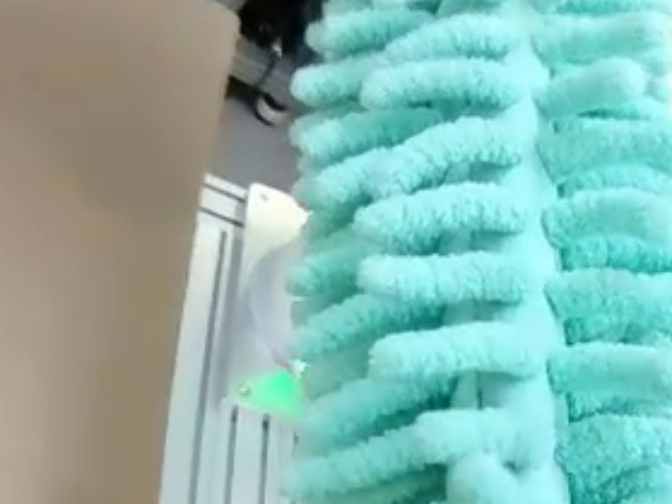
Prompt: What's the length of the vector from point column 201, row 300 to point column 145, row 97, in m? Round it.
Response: 0.19

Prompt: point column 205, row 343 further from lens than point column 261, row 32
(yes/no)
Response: No.

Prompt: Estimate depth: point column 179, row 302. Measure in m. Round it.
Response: 0.58

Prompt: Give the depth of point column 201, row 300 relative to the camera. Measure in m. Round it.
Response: 0.76

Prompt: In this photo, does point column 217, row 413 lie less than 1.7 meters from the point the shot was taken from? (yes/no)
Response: Yes.

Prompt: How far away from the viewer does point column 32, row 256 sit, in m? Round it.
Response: 0.53

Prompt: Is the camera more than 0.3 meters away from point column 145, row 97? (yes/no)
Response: Yes.

